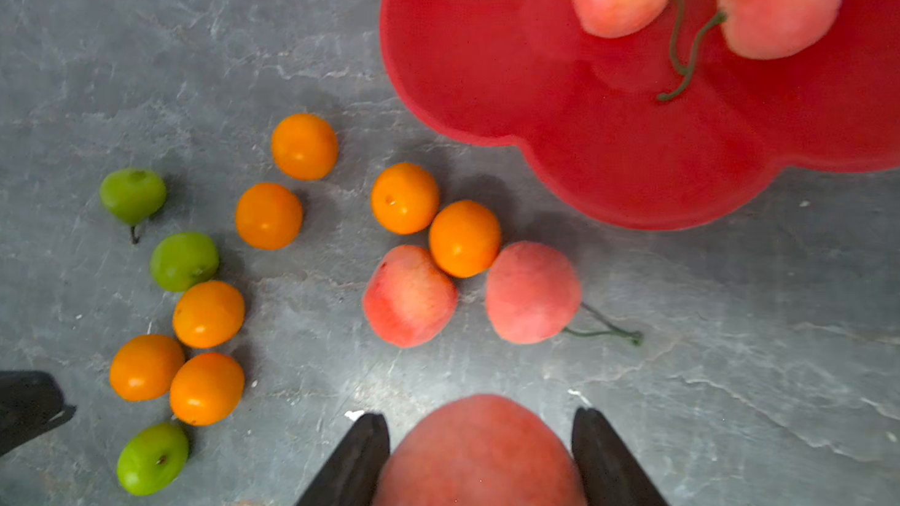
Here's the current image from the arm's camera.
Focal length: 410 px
### how much up/down does the arm need to go, in the end effector's frame, to face the fruit bowl located at (477, 41) straight on
2.4 inches up

### From where this photo was taken, how far away is the peach located at (477, 486)?
2.9 inches

### How far forward, along the gripper's axis, is the fruit bowl located at (477, 41) from the tips of the jaws?
5.5 inches

